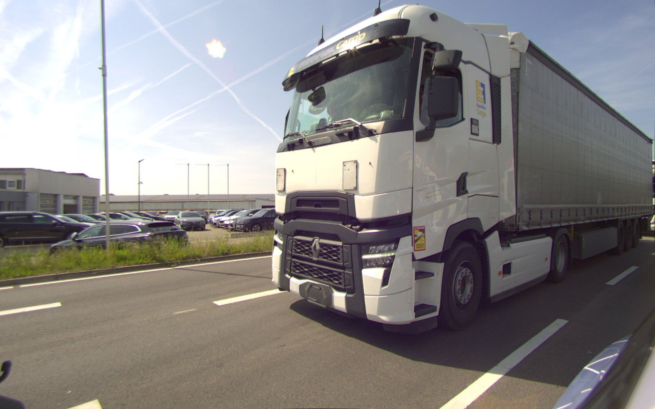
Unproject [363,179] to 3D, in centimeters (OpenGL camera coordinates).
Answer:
(43, 22, -357)

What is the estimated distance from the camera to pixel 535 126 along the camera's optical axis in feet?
17.8

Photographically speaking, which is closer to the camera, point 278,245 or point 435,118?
point 435,118

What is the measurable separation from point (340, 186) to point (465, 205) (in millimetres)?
1507

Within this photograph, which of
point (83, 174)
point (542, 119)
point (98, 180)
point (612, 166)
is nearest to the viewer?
point (542, 119)

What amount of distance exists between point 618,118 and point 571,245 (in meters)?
4.32

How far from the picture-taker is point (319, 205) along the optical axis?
4.24m

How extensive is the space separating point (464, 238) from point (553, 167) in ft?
8.85

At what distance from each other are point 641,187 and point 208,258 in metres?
14.3

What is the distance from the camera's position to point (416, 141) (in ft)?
11.3

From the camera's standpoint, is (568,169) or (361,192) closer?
(361,192)

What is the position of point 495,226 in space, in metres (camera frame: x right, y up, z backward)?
(2.69, -0.39, -5.28)

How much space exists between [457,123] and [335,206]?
1.68 metres

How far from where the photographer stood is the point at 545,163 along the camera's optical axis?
18.6ft

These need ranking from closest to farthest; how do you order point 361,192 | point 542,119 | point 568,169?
1. point 361,192
2. point 542,119
3. point 568,169

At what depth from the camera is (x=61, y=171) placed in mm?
48546

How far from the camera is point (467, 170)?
13.5ft

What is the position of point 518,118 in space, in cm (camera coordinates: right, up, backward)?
(294, 120, -510)

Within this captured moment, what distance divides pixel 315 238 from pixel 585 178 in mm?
6355

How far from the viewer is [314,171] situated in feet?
13.7

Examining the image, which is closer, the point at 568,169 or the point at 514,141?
the point at 514,141

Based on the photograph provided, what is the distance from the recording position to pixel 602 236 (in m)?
8.39

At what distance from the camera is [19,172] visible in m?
42.6
